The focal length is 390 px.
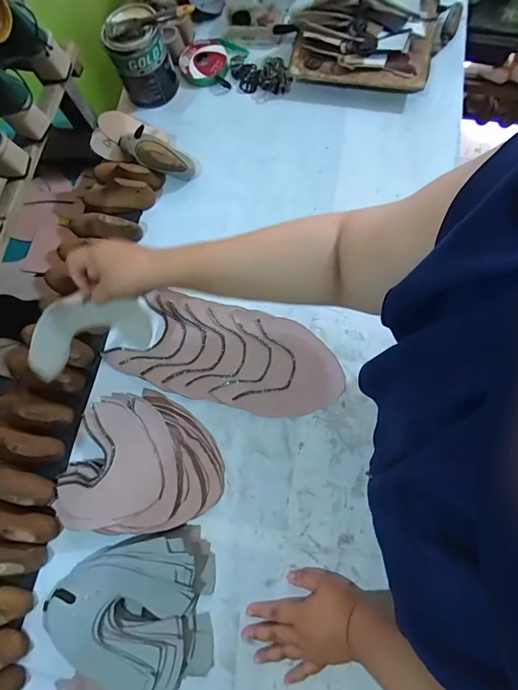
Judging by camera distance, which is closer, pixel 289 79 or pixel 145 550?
pixel 145 550

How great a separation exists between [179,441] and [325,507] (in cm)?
24.8

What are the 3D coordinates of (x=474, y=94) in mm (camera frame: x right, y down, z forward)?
(678, -789, 1161)

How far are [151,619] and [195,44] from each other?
104.5 cm

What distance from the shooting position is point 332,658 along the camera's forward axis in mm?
537

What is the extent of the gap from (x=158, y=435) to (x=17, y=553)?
267 mm

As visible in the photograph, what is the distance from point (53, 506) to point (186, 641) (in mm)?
279

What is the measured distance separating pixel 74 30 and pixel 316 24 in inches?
42.71

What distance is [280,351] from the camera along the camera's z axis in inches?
25.78

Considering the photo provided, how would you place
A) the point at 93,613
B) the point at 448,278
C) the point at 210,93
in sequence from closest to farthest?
the point at 448,278 < the point at 93,613 < the point at 210,93

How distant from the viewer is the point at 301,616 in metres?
0.549

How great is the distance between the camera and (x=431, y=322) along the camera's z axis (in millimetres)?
291

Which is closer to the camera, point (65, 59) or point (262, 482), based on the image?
point (262, 482)

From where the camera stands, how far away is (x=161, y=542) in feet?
1.887

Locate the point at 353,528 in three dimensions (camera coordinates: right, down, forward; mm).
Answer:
(143, 276, 594)

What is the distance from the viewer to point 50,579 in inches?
24.63

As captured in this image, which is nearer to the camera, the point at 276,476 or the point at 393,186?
the point at 276,476

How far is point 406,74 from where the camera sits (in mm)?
686

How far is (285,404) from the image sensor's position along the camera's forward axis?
64.0 centimetres

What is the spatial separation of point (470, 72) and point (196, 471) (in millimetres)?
1300

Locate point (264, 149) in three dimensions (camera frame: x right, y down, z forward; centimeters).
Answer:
(1.2, -38.8, 74.8)

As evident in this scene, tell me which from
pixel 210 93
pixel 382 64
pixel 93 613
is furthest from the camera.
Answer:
pixel 210 93

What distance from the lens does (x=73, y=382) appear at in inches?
25.16
